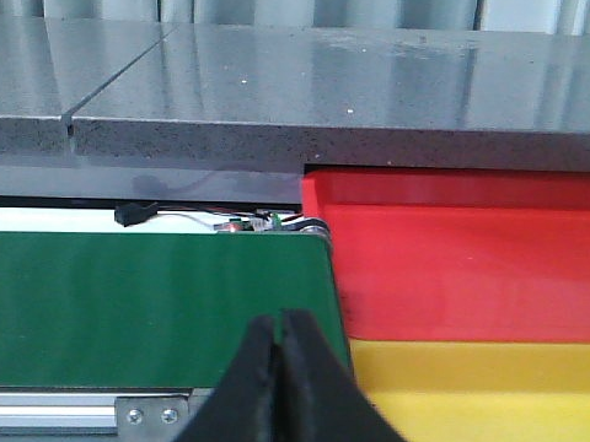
Input: I need to know: is the yellow tray near (523, 419) over 0.2 m from the camera? (Y/N)
Output: Y
Input: I need to know: is the green belt near (92, 301) over 0.19 m from the camera? (Y/N)
Output: Y
Input: I need to know: is the spot at pixel (450, 426) over 0.7 m from the camera? (Y/N)
Output: N
